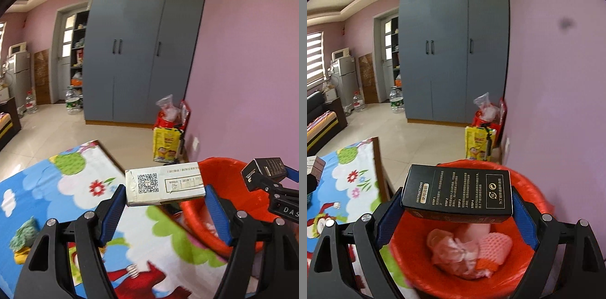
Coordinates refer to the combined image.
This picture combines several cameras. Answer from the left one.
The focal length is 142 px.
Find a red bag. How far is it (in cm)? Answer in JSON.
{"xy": [173, 114], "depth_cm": 147.8}
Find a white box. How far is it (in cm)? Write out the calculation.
Location: (163, 186)
Edges: (126, 189), (202, 180)
Span in pixels = √((202 − 126)² + (189 − 180)²) = 77 px
Actual span ≈ 6.5 cm
Distance = focal length × actual span ÷ span in pixels = 142 × 6.5 ÷ 77 = 12.0 cm
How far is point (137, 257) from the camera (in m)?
0.179
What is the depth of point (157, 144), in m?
1.188
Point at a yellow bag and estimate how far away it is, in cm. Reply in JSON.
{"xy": [166, 143], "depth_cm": 116.1}
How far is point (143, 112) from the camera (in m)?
1.606
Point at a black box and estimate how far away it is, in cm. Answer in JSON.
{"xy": [261, 171], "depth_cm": 16.5}
